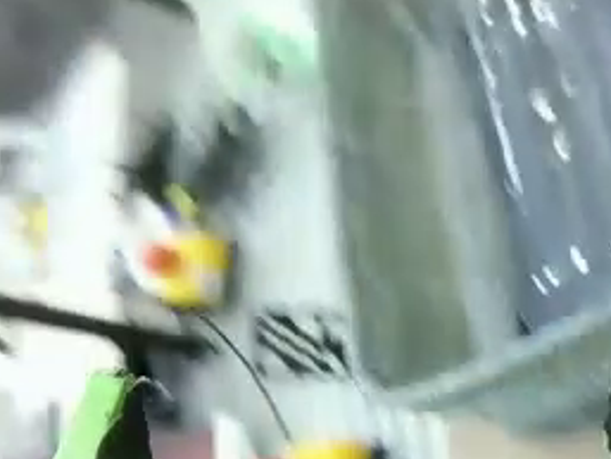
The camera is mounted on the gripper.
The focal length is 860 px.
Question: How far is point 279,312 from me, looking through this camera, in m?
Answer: About 0.71 m.

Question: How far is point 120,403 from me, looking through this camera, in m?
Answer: About 0.14 m.

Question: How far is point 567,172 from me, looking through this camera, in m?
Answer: About 0.43 m.

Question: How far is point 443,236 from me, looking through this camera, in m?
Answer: About 0.45 m.

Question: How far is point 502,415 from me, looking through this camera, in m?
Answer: About 0.35 m.

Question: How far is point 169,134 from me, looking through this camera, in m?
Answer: About 1.18 m.

